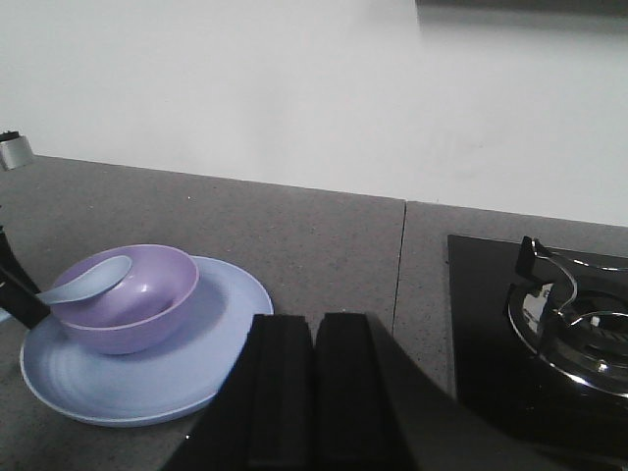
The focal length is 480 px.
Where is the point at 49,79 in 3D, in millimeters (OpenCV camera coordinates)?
(-439, -235, 822)

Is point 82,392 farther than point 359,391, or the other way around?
point 82,392

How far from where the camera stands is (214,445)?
71mm

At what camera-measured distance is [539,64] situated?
2.117ft

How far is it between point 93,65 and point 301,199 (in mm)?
402

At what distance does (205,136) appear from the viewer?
80.6 centimetres

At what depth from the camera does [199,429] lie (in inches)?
2.97

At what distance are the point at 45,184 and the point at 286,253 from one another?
1.429 ft

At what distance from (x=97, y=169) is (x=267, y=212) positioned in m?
0.336

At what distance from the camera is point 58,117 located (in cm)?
85.2

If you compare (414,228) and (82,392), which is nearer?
(82,392)

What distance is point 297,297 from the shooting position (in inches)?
21.50

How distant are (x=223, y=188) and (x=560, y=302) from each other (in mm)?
515

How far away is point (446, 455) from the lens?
0.064 metres

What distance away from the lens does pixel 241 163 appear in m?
0.812

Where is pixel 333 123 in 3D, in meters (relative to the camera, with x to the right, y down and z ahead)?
(0.032, -0.149, 0.745)

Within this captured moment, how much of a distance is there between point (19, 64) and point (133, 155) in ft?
0.769

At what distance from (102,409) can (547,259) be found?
460mm

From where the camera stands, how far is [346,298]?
0.547m

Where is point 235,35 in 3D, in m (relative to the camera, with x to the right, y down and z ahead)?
(-0.112, -0.272, 0.719)

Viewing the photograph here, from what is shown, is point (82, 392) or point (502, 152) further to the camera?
point (502, 152)

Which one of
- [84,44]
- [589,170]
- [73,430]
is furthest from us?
[84,44]

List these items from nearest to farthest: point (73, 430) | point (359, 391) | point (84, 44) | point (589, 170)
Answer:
point (359, 391), point (73, 430), point (589, 170), point (84, 44)
